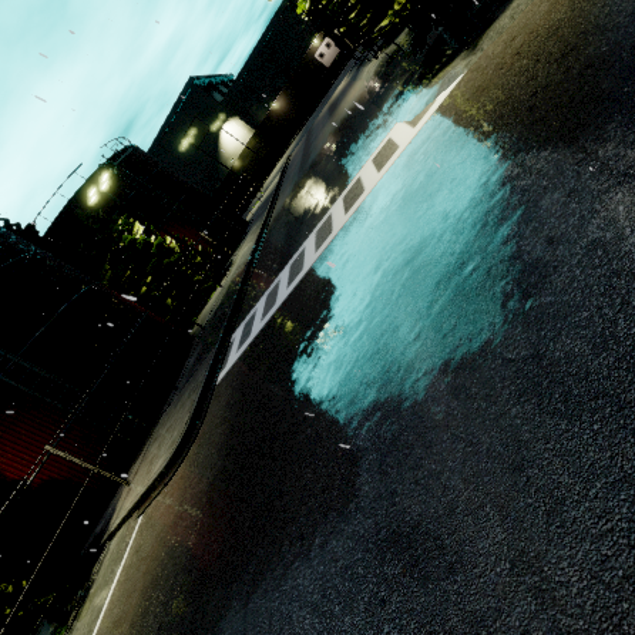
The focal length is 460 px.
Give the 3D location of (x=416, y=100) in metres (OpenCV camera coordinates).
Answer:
(2.76, -6.06, 12.26)

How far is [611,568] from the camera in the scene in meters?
2.49

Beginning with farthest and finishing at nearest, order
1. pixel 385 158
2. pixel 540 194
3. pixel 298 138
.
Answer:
pixel 298 138, pixel 385 158, pixel 540 194

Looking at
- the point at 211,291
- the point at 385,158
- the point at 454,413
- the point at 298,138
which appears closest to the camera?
the point at 454,413

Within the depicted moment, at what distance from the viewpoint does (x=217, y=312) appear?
80.2 feet

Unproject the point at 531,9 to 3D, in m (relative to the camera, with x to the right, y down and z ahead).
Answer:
(4.21, -6.07, 8.51)

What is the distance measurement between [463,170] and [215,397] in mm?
9461

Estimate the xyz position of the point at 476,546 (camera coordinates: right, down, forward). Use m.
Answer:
(1.13, 1.61, 3.30)

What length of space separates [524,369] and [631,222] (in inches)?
58.0

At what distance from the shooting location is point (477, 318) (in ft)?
15.4

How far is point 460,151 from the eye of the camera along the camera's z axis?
25.0ft

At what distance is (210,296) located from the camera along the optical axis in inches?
1344

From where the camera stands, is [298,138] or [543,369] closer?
[543,369]

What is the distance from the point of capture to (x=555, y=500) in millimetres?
2958

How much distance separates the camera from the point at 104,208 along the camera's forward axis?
3513 cm

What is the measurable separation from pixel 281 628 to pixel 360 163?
12786 mm

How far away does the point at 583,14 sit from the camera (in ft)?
21.1

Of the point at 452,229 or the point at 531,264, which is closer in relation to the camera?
the point at 531,264

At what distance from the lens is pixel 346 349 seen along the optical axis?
718 cm

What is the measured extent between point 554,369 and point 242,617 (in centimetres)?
456

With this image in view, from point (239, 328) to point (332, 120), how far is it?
21.4 m

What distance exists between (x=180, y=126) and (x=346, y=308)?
6507 centimetres

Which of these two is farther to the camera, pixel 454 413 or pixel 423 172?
pixel 423 172
